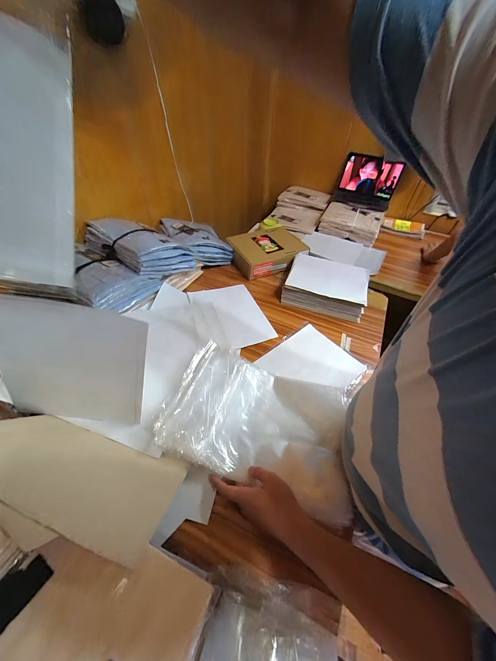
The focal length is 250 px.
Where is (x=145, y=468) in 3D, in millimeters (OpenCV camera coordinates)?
(-177, 238, 425)

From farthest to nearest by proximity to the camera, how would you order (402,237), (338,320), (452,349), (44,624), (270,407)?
(402,237) → (338,320) → (270,407) → (44,624) → (452,349)

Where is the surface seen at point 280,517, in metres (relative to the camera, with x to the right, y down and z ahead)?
(0.049, 0.287, 0.376)

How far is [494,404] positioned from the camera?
0.177 meters

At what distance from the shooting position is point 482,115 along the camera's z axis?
0.556 ft

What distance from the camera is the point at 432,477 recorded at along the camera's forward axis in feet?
0.723

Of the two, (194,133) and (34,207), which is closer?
(34,207)

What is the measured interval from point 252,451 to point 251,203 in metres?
1.599

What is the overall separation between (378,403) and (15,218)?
511 mm

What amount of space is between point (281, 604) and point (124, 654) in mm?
219

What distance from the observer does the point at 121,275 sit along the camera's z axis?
2.056 feet

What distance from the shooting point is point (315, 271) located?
0.845 m

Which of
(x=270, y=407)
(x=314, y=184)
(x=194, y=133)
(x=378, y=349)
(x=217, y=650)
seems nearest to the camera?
(x=217, y=650)

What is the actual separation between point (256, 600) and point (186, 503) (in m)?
0.168

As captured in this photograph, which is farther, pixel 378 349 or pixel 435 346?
pixel 378 349

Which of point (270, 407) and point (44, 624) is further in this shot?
point (270, 407)

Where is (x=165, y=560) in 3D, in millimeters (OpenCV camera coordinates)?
(-98, 273, 292)

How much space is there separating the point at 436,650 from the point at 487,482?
0.853 feet

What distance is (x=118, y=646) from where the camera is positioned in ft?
0.784

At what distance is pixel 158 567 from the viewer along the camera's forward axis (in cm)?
28.6

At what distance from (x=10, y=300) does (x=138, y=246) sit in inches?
14.33

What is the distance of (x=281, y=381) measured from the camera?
0.601 metres

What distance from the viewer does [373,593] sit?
31.2cm
